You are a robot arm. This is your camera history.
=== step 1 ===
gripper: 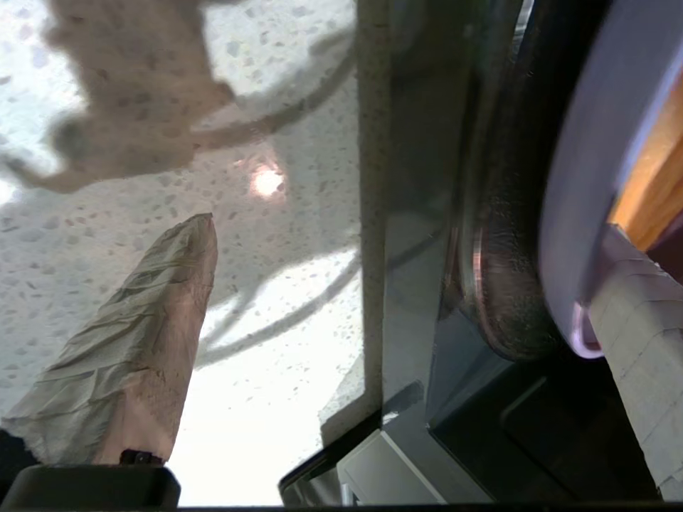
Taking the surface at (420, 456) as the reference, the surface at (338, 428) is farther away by 5.1 cm.
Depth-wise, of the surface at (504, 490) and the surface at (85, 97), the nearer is the surface at (85, 97).
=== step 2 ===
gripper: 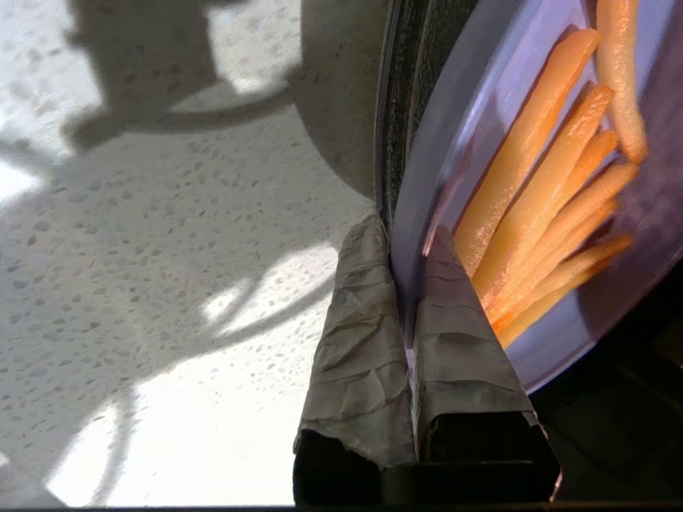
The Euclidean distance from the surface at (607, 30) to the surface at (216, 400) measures 20.6 cm.
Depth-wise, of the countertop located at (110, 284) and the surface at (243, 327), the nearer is the countertop located at (110, 284).
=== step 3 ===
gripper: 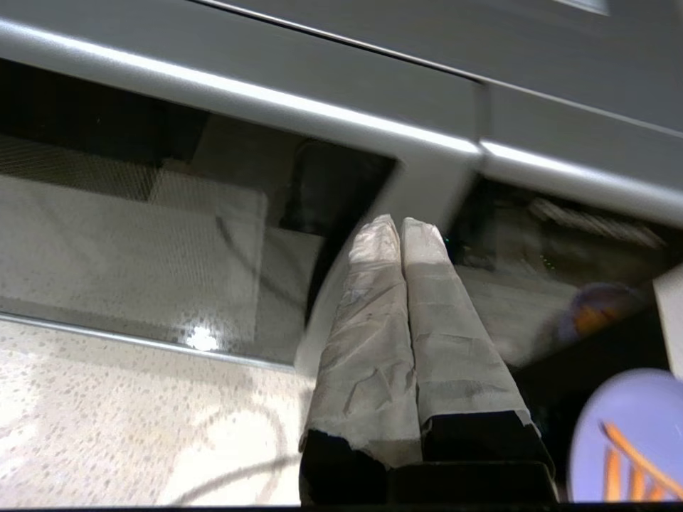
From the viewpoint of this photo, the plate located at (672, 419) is 40.3 cm away.
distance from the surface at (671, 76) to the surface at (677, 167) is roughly 4.6 cm
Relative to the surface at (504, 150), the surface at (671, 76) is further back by 3.0 cm.
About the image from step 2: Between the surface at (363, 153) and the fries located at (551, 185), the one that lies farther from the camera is the surface at (363, 153).
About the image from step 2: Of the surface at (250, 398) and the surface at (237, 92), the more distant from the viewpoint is the surface at (250, 398).
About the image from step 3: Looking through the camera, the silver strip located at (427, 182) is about 15.8 cm away.
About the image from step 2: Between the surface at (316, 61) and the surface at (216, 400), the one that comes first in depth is the surface at (316, 61).
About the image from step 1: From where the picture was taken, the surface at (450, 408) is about 21.7 cm away.
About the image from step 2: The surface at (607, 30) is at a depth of 13.3 cm.
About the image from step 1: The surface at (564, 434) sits 21.1 cm from the camera.
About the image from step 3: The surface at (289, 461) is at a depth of 34.3 cm.
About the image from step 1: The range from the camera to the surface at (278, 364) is 21.2 cm.
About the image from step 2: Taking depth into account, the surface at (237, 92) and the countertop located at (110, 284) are 7.5 cm apart.
